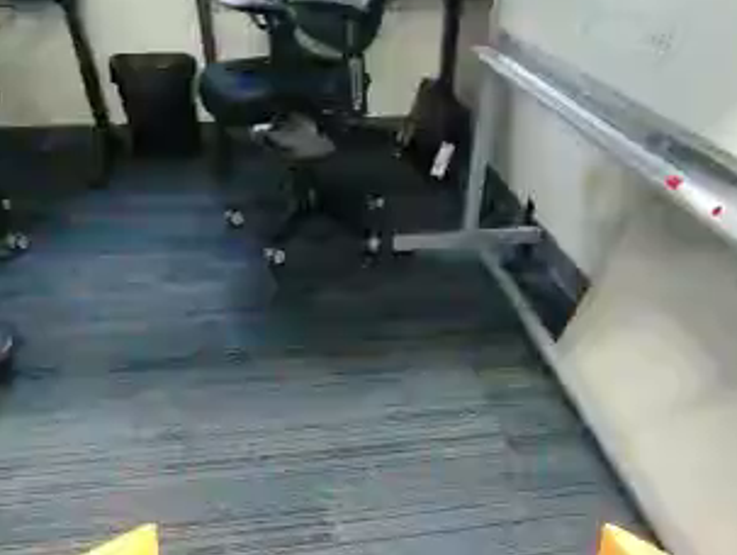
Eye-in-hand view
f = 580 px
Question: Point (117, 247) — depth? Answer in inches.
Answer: 84.7 in

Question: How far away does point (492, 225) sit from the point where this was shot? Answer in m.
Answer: 2.381 m

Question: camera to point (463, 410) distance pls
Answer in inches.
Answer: 56.8 in

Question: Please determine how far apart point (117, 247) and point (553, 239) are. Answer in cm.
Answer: 153.7 cm

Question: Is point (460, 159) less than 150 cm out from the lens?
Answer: no

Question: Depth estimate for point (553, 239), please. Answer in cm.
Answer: 207.3 cm

